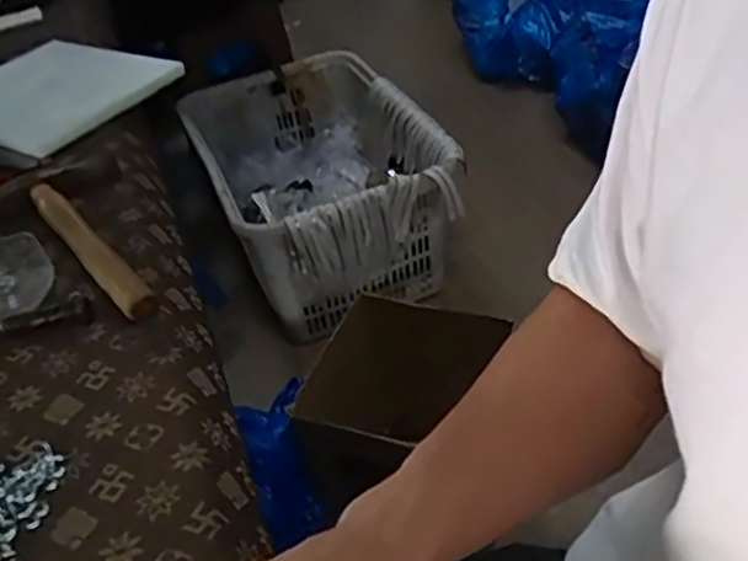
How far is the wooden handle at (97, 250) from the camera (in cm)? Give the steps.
Opposite edges: (35, 185), (150, 316)
Actual size ≈ 14.0 cm
Size in the image = sqrt((150 - 35)^2 + (316 - 185)^2) = 174 px
Focal length ≈ 750 px
Depth = focal length * actual size / size in the image = 750 * 14.0 / 174 = 60.3 cm
